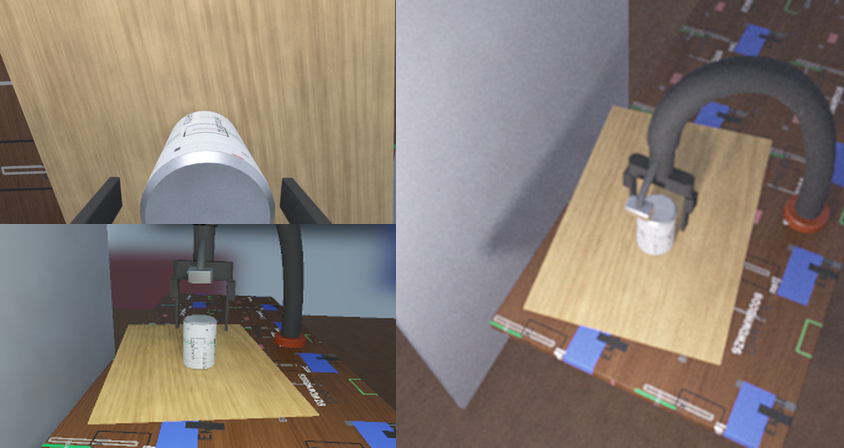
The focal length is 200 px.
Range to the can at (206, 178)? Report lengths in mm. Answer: Looking through the camera, the can at (206, 178) is about 98 mm away.
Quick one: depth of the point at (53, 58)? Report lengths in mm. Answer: The point at (53, 58) has a depth from the camera of 195 mm.
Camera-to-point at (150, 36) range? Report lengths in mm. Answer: From the lens, the point at (150, 36) is about 189 mm away.
